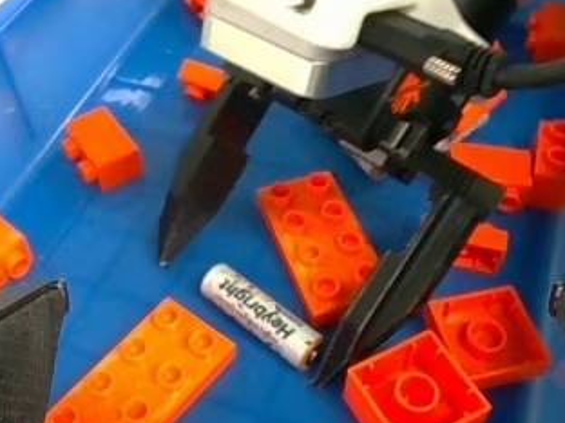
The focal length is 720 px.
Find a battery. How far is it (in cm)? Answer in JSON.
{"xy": [259, 317], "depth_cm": 24.0}
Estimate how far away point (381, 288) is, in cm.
22.0
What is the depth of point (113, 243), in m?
0.271
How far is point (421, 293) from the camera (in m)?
0.219
